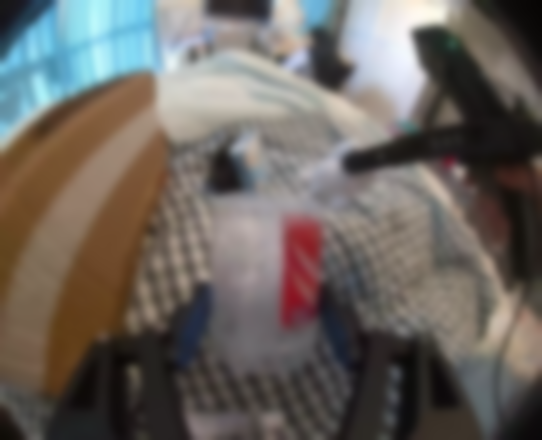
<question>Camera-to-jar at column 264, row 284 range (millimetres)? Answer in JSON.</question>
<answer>{"estimate_mm": 95}</answer>
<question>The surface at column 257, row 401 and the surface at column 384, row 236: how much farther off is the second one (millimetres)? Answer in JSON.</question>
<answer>{"estimate_mm": 83}</answer>
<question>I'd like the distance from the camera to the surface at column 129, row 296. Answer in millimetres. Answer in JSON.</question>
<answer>{"estimate_mm": 144}</answer>
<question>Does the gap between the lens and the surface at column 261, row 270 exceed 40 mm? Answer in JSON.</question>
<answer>{"estimate": true}</answer>
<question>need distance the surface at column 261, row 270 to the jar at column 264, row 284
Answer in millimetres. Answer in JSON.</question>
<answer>{"estimate_mm": 7}</answer>
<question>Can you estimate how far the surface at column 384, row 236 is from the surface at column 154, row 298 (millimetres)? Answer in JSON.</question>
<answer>{"estimate_mm": 253}</answer>
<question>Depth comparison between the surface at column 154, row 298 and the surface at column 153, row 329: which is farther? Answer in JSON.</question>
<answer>{"estimate": "surface at column 154, row 298"}</answer>
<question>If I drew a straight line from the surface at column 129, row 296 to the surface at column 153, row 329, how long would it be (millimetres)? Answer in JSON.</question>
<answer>{"estimate_mm": 105}</answer>
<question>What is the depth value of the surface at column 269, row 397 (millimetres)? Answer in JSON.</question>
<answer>{"estimate_mm": 145}</answer>
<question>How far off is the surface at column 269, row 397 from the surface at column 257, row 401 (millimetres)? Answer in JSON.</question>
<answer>{"estimate_mm": 11}</answer>
